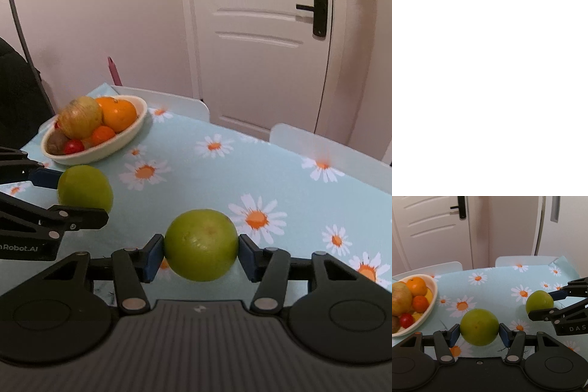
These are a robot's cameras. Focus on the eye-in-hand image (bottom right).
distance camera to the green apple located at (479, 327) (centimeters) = 12.3
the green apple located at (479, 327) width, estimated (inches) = 1.9
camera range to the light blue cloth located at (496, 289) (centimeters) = 28.3
